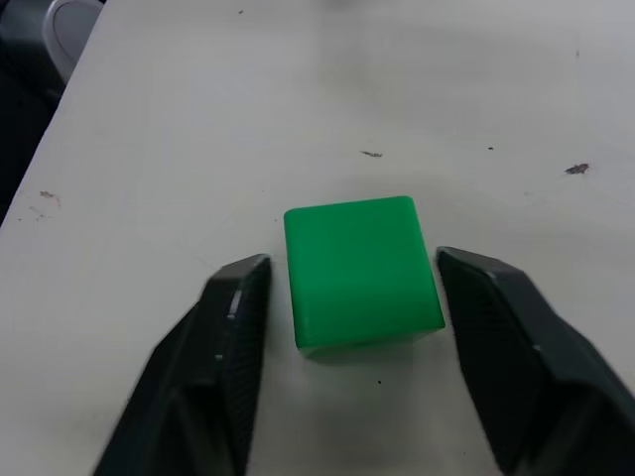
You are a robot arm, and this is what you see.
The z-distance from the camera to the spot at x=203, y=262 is 4.1 inches.
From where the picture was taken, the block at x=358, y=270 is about 3.3 inches away.
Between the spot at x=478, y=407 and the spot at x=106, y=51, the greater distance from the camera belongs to the spot at x=106, y=51.
